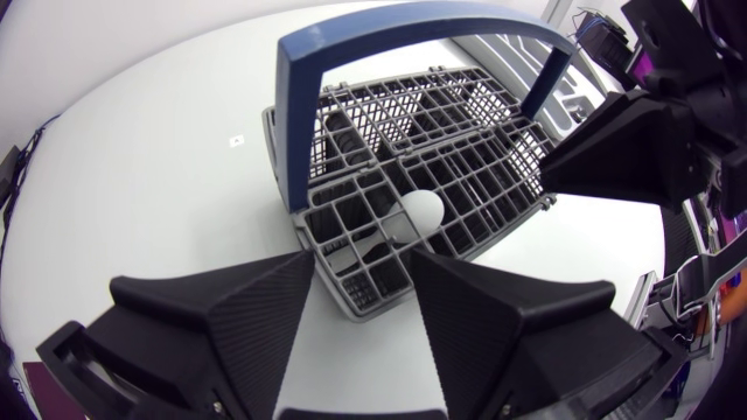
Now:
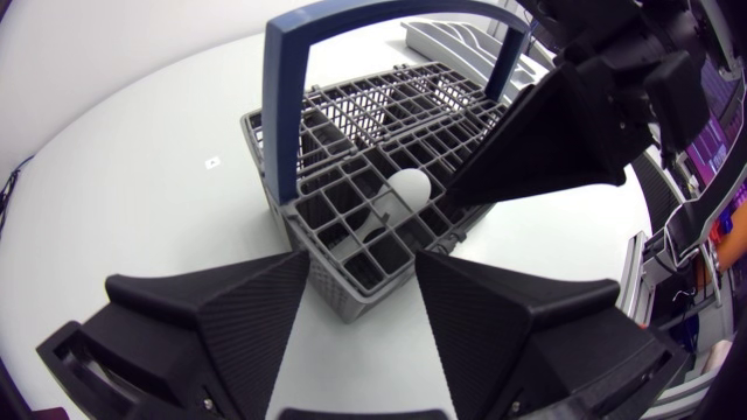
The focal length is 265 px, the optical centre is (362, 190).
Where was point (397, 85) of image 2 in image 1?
[429, 90]
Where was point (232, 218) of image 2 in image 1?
[249, 202]
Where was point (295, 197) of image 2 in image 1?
[306, 208]
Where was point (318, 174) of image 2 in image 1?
[332, 184]
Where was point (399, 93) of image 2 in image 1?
[430, 100]
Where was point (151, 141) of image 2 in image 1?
[177, 113]
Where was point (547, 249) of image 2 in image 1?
[557, 276]
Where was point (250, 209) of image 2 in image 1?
[267, 194]
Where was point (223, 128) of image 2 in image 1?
[250, 107]
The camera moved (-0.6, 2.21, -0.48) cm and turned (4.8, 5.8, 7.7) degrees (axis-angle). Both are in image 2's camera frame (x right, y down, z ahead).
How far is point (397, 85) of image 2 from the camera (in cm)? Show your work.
Match in image 1: (429, 90)
Lens distortion: small
Without the rotation = (429, 90) rotated by (-4.8, -5.8, -7.7) degrees = (388, 110)
Parallax in y = 110 - 85 = 25 px
Pixels from centre = 110 - 190 = -80 px
Depth = (focal length × move down - pixels from centre × move ahead) / parallax = (265 × 2.21 - (-80) × (-0.48)) / 25 = (585.65 - 38.4) / 25 = 547.25 / 25 = 21.9 cm
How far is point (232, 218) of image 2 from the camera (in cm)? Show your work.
Match in image 1: (249, 202)
Lens distortion: too large to triangulate
Depth by eye ≈ 24.9 cm
